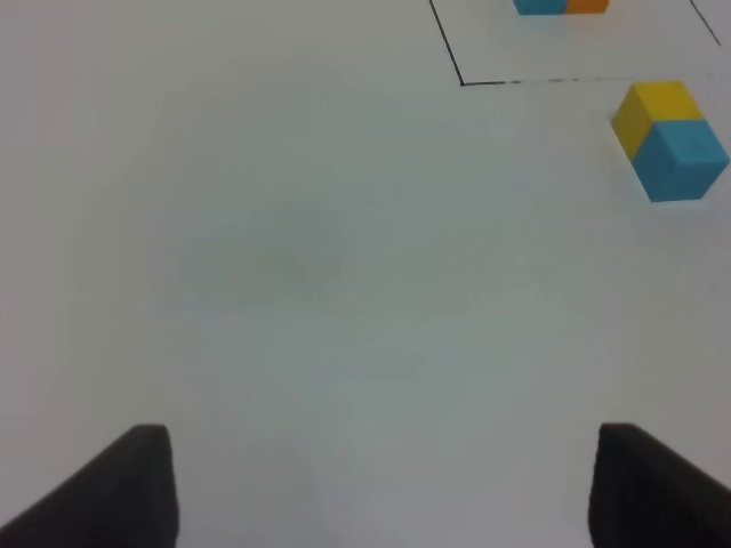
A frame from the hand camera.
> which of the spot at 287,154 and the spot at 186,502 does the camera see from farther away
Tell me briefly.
The spot at 287,154, by depth.
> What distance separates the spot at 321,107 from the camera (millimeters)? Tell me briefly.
About 492 mm.
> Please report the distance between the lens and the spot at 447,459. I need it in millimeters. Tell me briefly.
352 mm from the camera.
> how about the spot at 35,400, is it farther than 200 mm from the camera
Yes.
